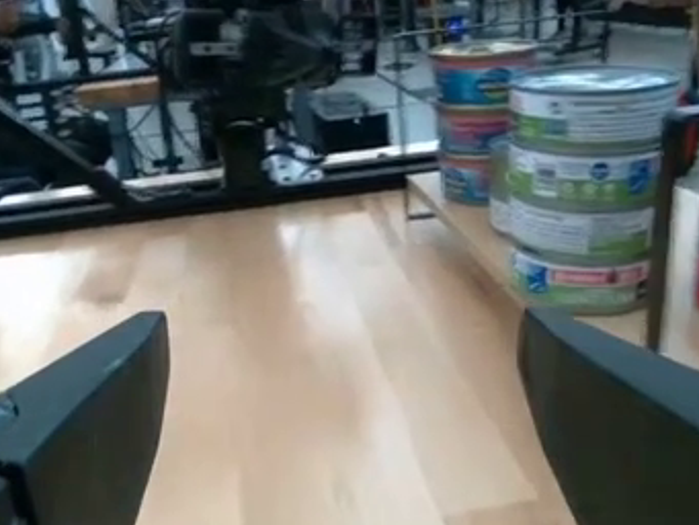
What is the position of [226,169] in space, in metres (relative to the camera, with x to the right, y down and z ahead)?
(-0.138, -0.104, 0.724)

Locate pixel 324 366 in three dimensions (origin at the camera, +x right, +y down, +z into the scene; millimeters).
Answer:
(-17, 66, 430)

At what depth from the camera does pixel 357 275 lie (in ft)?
1.795

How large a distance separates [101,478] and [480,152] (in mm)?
505

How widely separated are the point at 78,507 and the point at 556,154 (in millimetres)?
349

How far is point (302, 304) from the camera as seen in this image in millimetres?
507

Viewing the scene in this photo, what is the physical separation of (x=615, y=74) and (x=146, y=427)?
1.220 ft

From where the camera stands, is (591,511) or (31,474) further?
(591,511)

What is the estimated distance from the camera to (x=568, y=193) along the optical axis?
1.246 ft

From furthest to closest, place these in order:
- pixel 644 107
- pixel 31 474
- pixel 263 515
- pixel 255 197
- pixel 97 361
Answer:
pixel 255 197, pixel 644 107, pixel 263 515, pixel 97 361, pixel 31 474

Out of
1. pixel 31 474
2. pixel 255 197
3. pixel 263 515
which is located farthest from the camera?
pixel 255 197

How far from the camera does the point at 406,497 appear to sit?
1.071ft

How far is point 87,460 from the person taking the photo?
0.238 feet

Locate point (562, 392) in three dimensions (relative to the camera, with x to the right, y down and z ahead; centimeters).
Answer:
(2.9, 1.8, 9.7)

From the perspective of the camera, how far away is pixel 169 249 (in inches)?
24.61

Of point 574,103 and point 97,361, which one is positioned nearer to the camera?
point 97,361

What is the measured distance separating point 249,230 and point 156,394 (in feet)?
1.860

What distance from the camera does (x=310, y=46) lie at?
0.532 metres

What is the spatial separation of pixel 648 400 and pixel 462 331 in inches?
15.22

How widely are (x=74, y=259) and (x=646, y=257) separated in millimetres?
489

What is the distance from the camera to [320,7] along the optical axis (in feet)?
1.863

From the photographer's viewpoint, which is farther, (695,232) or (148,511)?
(695,232)

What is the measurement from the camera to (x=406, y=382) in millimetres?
411
